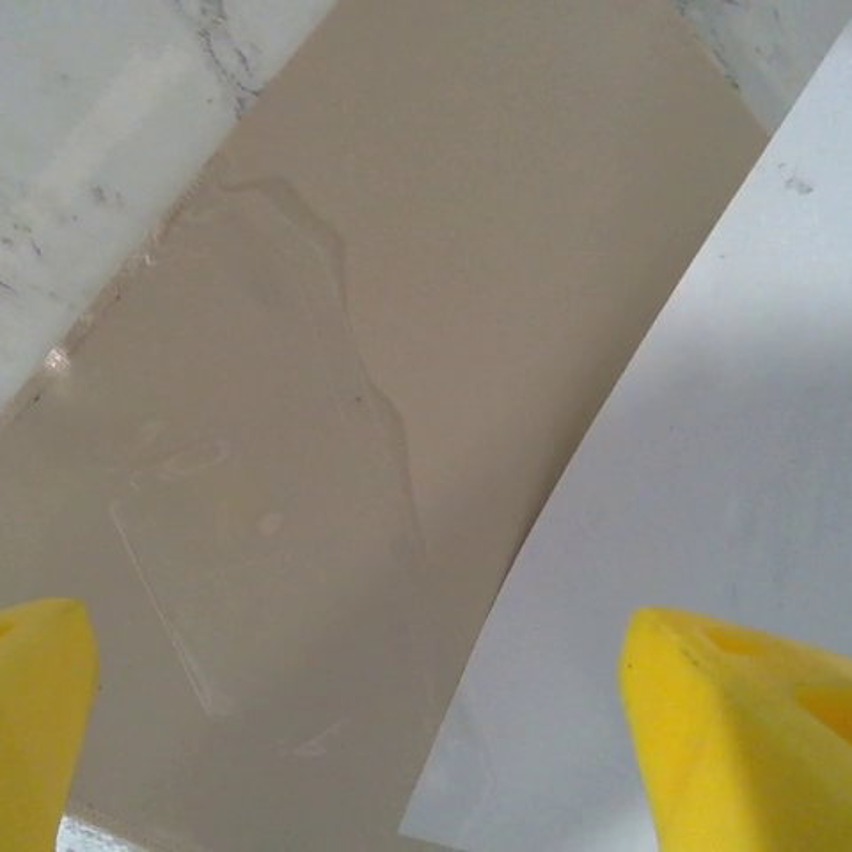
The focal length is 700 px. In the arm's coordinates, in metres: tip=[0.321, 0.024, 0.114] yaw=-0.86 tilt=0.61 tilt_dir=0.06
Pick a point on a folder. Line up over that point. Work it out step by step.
Folder: pixel (373, 267)
Going straight down, the gripper lands at: (213, 515)
Error right in the image ≈ 0.046 m
Error up in the image ≈ 0.071 m
Image right, in the arm's axes = (cos(yaw), sin(yaw)) = (cos(-0.86), sin(-0.86)) = (0.652, -0.758)
Image up, in the arm's axes = (-sin(yaw), cos(yaw)) = (0.758, 0.652)
Move = error right × image right + error up × image up = 0.046 × (0.652, -0.758) + 0.071 × (0.758, 0.652) = (0.084, 0.011) m
Goal = tip + move = (0.321, 0.024) + (0.084, 0.011) = (0.405, 0.035) m
Length of the move = √(0.084² + 0.011²) = 0.085 m
Lined up to begin with (within 0.02 m)? 0.085 ≥ 0.02, so no
